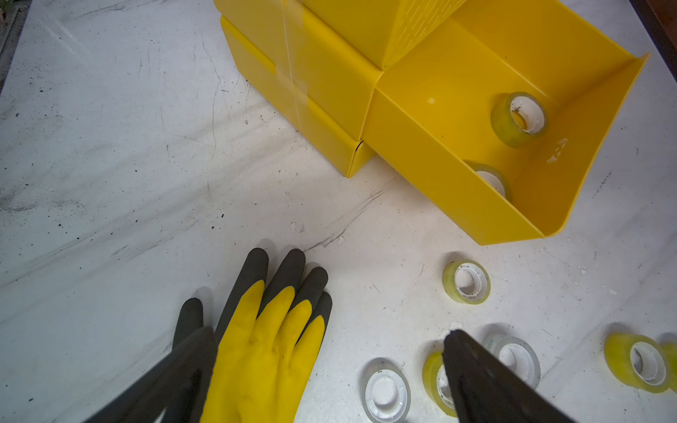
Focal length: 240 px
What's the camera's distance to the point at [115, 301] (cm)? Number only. 24
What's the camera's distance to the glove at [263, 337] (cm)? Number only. 21
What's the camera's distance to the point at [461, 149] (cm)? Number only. 22
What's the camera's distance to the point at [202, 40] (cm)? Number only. 34
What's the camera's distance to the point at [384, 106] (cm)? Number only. 16
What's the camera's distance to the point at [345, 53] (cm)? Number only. 15
